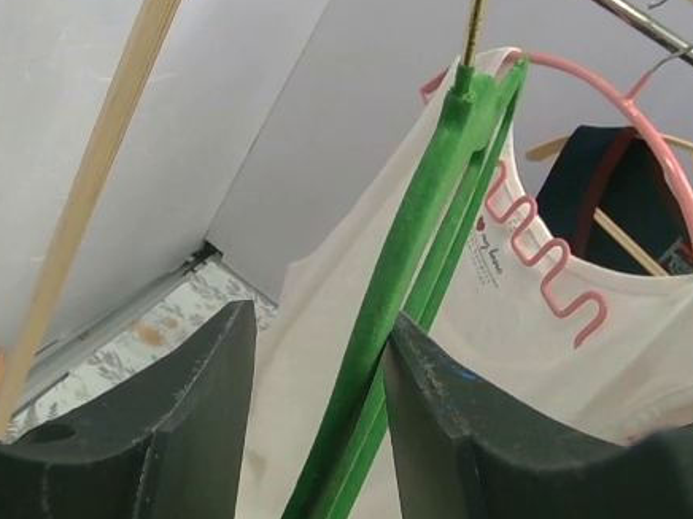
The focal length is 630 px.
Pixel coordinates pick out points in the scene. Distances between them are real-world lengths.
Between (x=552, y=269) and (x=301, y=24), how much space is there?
455mm

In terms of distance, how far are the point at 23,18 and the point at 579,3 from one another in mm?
552

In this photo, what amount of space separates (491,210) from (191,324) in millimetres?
460

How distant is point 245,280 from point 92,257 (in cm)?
31.8

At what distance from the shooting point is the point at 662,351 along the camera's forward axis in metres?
0.33

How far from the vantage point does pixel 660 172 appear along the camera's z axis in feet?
1.88

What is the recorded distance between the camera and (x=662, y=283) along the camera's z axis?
0.35 meters

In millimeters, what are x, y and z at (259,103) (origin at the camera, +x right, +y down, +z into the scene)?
(-109, -195, 776)

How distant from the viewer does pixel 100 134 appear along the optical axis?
314 mm

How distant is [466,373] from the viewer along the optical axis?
0.10 metres

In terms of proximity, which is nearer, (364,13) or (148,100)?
(148,100)

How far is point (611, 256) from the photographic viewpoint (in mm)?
574

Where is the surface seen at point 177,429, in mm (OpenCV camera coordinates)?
(-21, 21, 76)

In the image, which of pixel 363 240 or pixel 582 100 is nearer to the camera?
pixel 363 240

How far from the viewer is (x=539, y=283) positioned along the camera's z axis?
42.4 centimetres

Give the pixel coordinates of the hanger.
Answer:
(674,180)

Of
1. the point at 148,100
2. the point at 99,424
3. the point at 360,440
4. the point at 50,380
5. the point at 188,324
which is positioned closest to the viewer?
the point at 99,424

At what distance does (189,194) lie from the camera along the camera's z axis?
30.39 inches
